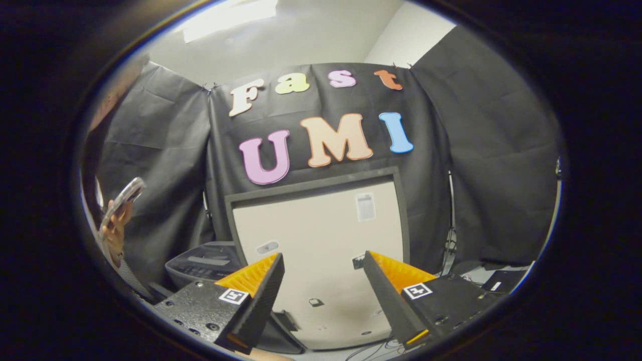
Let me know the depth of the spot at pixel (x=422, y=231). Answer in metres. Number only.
0.66

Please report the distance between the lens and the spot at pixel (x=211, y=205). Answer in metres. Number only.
0.68

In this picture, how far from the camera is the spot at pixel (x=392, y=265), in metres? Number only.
0.11

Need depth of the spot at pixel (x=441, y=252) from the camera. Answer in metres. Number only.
0.66

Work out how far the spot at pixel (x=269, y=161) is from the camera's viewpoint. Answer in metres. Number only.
0.70

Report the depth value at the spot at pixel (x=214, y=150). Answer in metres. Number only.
0.70

